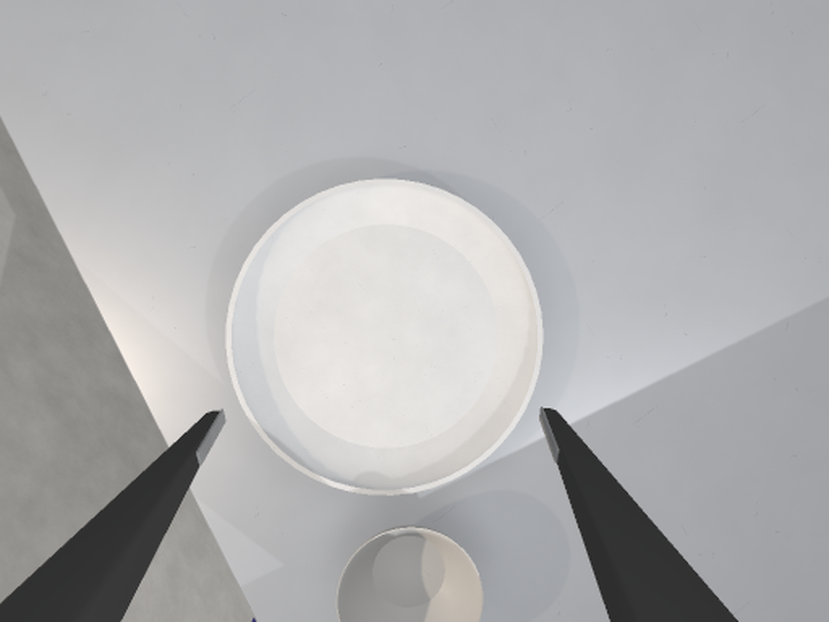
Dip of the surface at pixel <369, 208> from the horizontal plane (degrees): 22
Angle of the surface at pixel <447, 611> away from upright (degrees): 39
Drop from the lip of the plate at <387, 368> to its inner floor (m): 0.015
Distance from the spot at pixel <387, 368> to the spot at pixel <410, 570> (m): 0.170
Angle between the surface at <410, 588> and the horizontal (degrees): 0
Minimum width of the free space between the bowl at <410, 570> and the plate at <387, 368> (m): 0.023
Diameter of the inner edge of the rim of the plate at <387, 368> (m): 0.243
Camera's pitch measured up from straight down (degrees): 2
